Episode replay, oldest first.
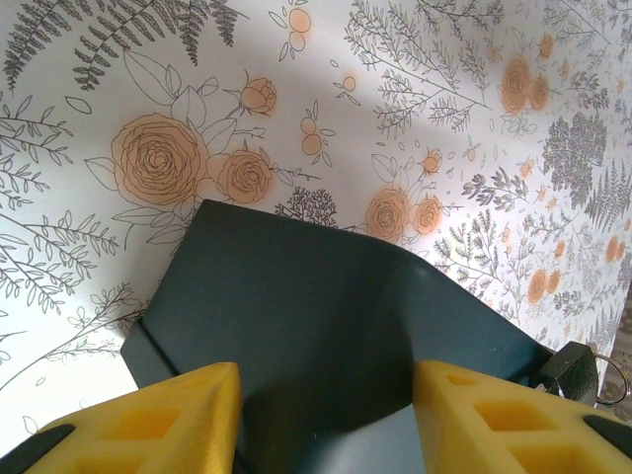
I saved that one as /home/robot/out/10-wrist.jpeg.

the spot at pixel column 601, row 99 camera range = 42 cm
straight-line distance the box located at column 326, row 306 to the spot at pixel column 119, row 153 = 12 cm
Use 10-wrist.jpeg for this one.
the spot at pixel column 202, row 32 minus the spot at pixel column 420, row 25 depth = -7 cm
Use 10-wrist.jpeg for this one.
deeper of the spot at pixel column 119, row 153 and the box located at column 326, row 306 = the spot at pixel column 119, row 153
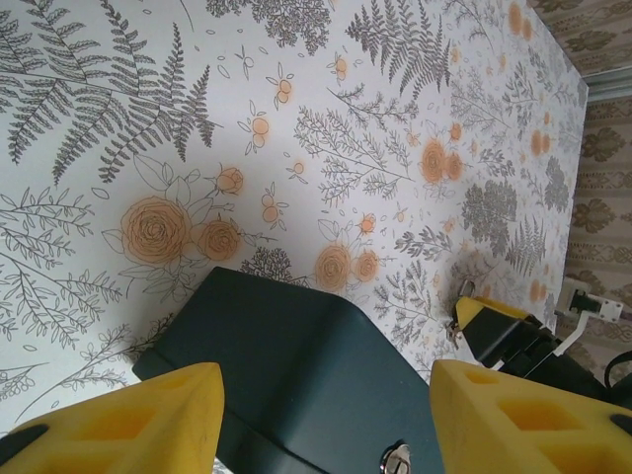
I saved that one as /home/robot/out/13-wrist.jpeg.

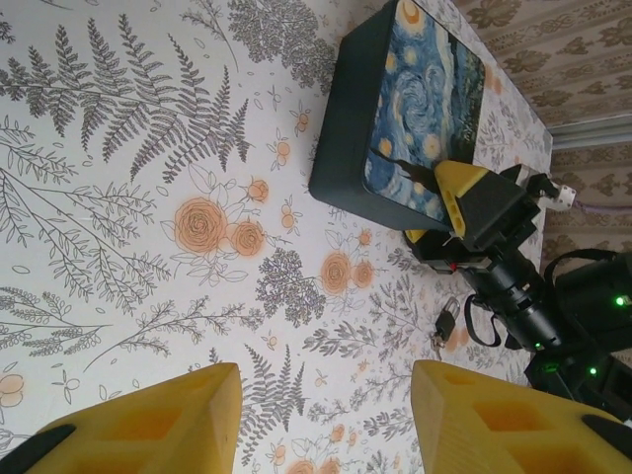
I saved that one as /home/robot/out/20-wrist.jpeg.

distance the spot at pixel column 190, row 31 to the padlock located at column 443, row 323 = 44 cm
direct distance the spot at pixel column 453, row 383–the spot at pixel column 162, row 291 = 23 cm
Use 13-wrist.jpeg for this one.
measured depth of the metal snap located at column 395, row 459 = 18 cm
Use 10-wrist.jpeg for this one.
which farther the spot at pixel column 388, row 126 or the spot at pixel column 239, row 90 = the spot at pixel column 388, row 126
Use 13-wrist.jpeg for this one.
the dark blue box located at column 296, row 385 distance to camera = 14 cm
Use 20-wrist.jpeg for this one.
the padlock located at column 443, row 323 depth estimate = 52 cm
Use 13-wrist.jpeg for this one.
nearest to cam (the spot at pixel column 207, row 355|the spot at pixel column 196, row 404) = the spot at pixel column 196, row 404
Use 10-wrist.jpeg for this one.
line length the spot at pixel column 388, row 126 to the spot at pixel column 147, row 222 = 15 cm
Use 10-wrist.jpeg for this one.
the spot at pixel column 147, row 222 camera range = 17 cm
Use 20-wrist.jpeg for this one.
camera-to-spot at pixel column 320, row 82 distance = 35 cm
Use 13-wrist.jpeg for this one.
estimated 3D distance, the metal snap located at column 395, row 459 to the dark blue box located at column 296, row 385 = 8 cm
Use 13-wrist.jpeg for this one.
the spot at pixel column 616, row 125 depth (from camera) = 74 cm
